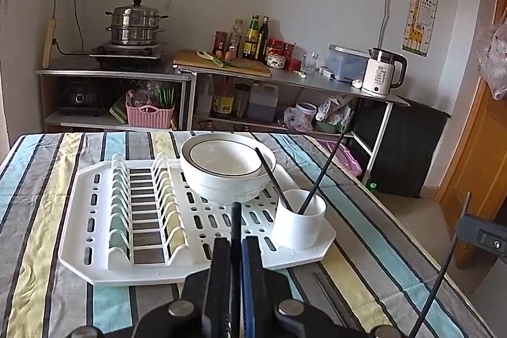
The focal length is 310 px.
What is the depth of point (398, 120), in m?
1.805
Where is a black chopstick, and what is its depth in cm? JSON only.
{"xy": [265, 165], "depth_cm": 49.6}
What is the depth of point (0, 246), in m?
0.339
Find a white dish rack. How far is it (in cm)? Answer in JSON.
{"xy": [135, 224], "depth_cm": 43.2}
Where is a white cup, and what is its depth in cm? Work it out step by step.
Pixel: (293, 232)
Edges: (275, 215), (322, 225)
Size in pixels = sqrt((322 - 275)^2 + (225 - 215)^2) = 48 px
Actual size ≈ 6.7 cm
Distance from the camera = focal length * actual size / size in pixels = 310 * 6.7 / 48 = 43.3 cm
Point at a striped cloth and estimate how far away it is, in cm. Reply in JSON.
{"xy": [8, 303], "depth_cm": 26.9}
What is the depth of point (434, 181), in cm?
203.7
